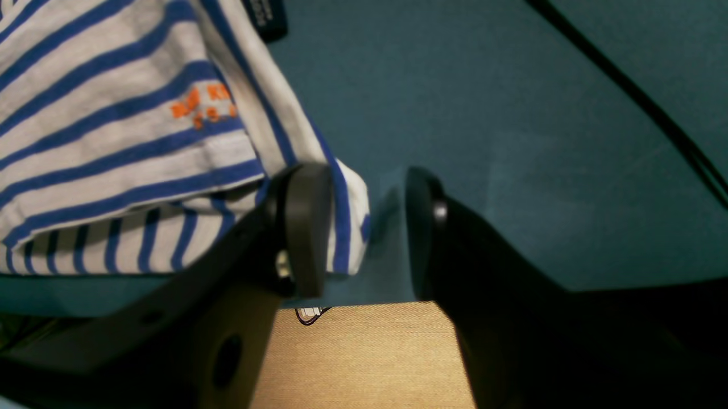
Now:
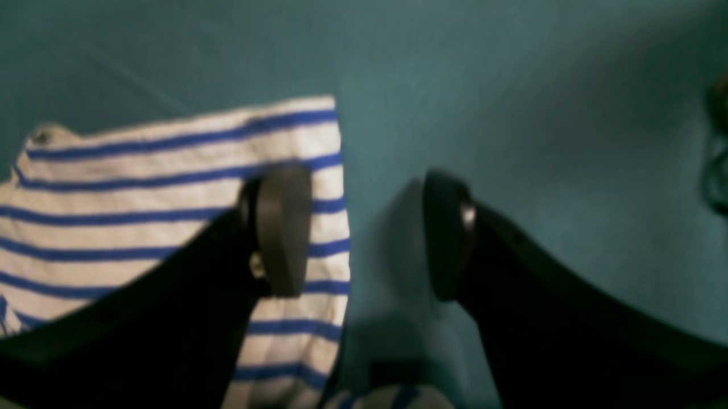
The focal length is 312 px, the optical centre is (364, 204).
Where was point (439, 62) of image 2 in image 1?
out of view
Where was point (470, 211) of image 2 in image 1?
on the gripper
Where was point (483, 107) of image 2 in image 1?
out of view
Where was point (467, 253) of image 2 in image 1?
on the gripper
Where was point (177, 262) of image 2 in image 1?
on the gripper
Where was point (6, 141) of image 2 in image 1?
out of view
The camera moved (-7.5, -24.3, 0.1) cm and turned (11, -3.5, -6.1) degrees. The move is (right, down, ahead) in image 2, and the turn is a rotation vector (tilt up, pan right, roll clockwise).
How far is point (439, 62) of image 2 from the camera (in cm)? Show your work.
Match in image 1: out of view, so can't triangulate
Depth by eye ≈ 11.3 cm
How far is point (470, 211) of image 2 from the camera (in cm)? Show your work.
Match in image 1: it moves with the camera, so can't triangulate
Depth by eye ≈ 8.0 cm
